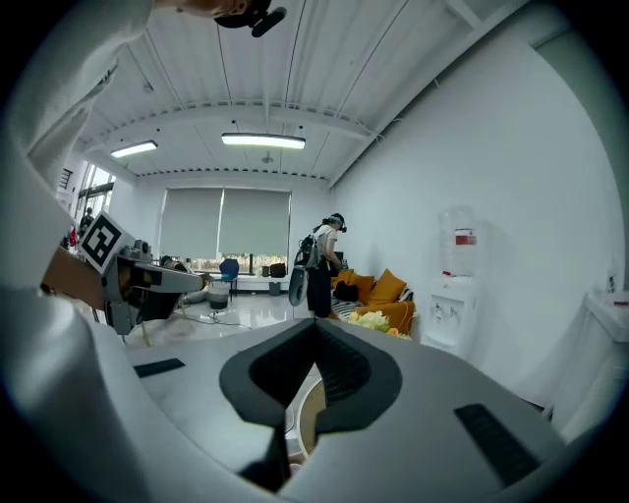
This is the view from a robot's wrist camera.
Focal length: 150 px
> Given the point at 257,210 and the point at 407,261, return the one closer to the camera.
the point at 407,261
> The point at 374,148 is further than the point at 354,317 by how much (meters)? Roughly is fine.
approx. 1.5 meters
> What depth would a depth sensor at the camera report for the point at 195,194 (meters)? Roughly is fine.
approx. 3.2 meters
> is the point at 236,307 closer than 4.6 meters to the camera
yes
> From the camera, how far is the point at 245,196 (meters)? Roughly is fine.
approx. 3.5 meters
